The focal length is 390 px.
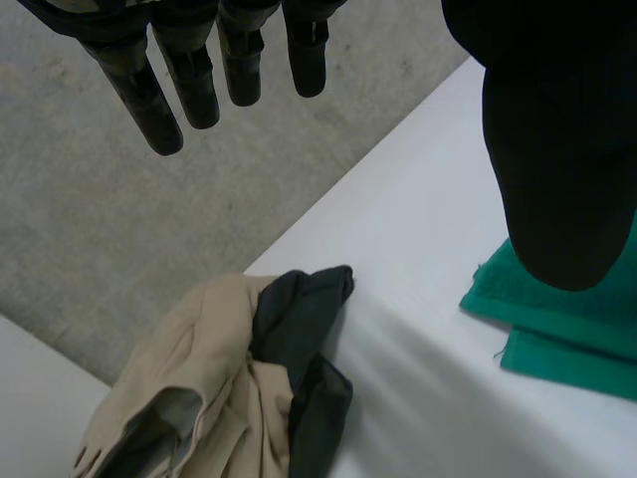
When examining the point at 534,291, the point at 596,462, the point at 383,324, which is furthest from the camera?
the point at 383,324

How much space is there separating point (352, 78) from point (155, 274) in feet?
1.598

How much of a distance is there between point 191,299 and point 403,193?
0.950 ft

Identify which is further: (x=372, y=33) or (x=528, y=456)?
(x=372, y=33)

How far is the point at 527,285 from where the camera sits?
0.260 meters

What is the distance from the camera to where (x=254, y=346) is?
36.8 centimetres

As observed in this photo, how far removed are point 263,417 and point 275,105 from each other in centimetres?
53.3

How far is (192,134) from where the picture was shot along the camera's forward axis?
2.066 ft

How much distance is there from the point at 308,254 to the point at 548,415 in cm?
38.8

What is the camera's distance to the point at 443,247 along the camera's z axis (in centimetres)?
36.3

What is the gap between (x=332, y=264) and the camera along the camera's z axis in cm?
48.3

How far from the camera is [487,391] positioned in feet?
0.769

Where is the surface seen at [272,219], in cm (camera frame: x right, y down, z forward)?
(-8.5, -4.1, 70.4)

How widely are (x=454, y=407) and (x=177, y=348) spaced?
0.223 meters

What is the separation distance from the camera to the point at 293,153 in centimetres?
69.3

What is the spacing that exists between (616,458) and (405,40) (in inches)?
28.45

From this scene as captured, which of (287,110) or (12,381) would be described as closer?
(12,381)

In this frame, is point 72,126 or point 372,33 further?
point 372,33

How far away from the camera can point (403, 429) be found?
25.1cm

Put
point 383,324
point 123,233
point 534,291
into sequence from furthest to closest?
point 123,233 → point 383,324 → point 534,291

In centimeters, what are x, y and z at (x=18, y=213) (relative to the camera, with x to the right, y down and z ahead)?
(-44.4, -4.2, 57.1)

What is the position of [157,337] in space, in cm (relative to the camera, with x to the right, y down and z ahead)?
(-15.2, 8.9, 36.5)

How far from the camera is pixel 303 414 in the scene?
0.879 feet
